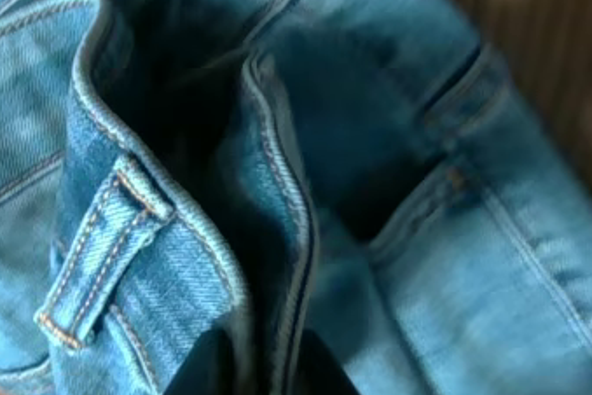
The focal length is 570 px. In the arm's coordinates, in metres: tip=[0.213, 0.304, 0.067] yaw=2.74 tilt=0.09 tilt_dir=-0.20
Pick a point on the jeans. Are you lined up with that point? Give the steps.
Jeans: at (199, 135)
Spot straight below the gripper: (281, 166)
Error right in the picture ≈ -0.020 m
Error up in the picture ≈ 0.012 m
Picture right, in the arm's axes = (cos(yaw), sin(yaw)) = (cos(2.74), sin(2.74)) = (-0.920, 0.391)
Picture up, in the arm's axes = (-sin(yaw), cos(yaw)) = (-0.391, -0.920)
Move = error right × picture right + error up × picture up = -0.020 × (-0.920, 0.391) + 0.012 × (-0.391, -0.920) = (0.014, -0.019) m
New position = tip + move = (0.213, 0.304) + (0.014, -0.019) = (0.227, 0.285) m
Distance to move = √(0.014² + (-0.019)²) = 0.024 m
Lined up (within 0.02 m)? 0.024 ≥ 0.02, so no
